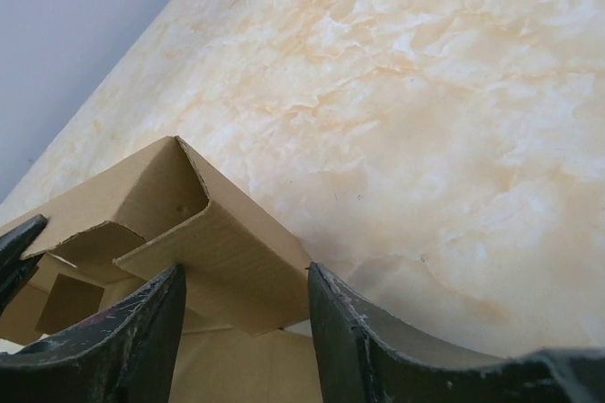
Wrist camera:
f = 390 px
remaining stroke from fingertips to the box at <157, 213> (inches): 0.6
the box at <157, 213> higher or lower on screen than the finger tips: higher
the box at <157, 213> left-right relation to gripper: left
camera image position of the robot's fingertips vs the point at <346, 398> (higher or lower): higher
